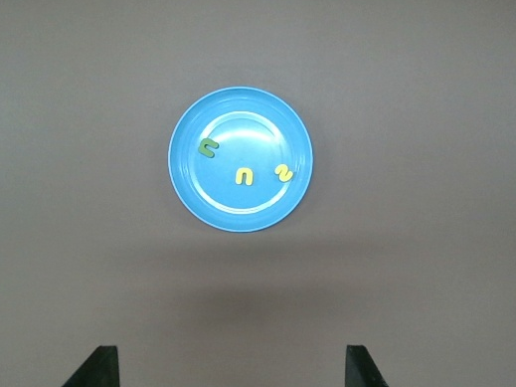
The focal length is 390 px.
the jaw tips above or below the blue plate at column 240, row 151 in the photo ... Below.
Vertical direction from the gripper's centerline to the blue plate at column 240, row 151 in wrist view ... Up.
